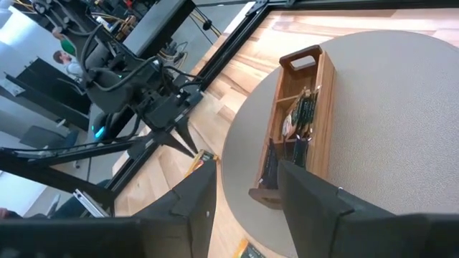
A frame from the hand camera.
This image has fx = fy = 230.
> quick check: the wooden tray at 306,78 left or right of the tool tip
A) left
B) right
B
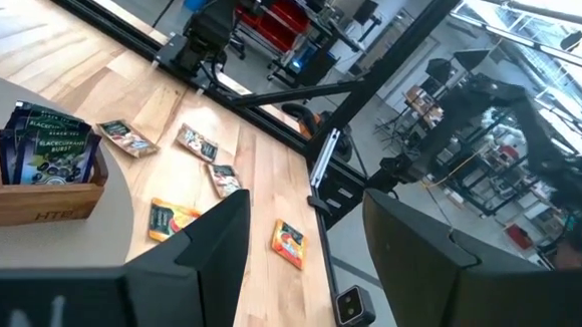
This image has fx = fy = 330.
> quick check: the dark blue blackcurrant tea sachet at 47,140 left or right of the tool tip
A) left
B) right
A
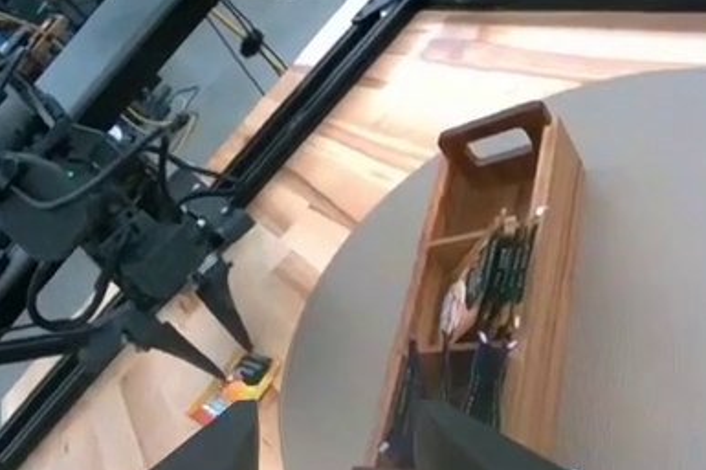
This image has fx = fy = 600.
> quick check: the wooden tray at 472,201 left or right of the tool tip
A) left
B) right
B
